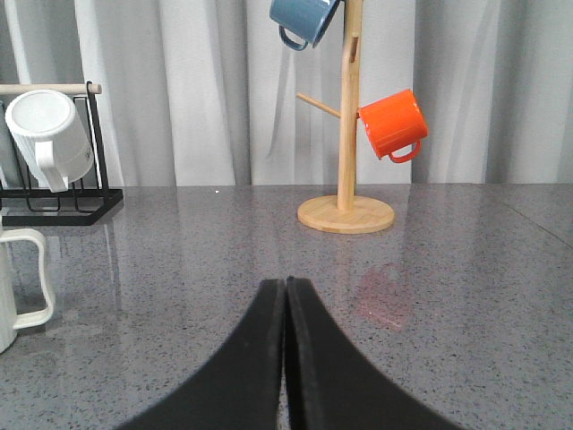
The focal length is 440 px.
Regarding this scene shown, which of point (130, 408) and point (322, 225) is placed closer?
point (130, 408)

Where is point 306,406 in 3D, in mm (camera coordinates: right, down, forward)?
(3, 28, 62)

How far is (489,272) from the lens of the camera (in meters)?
0.449

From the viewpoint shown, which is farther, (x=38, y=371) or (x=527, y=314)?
(x=527, y=314)

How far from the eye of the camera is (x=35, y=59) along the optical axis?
0.720 metres

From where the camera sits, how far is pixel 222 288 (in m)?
0.418

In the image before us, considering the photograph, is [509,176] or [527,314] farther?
[509,176]

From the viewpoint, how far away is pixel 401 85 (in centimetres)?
70.1

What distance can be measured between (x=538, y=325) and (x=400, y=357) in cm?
12.8

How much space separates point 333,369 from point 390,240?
0.472m

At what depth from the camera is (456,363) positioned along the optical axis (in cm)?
31.5

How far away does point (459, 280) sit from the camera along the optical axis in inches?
17.01

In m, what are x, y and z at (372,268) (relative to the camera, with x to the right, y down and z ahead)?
(0.093, 0.066, 0.459)

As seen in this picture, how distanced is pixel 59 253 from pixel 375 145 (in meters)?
0.392

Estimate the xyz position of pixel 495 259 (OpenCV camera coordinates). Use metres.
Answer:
(0.228, 0.059, 0.479)

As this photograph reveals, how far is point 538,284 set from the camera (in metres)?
0.426

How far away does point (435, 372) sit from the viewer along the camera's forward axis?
306 millimetres

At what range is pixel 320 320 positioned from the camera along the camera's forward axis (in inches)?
3.54

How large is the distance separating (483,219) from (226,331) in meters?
0.407

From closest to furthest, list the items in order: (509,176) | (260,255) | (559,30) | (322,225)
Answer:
(260,255), (322,225), (559,30), (509,176)

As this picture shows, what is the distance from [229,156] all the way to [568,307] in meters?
0.545

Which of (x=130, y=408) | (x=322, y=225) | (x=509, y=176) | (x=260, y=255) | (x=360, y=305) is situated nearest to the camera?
(x=130, y=408)

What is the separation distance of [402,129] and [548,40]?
0.345 meters
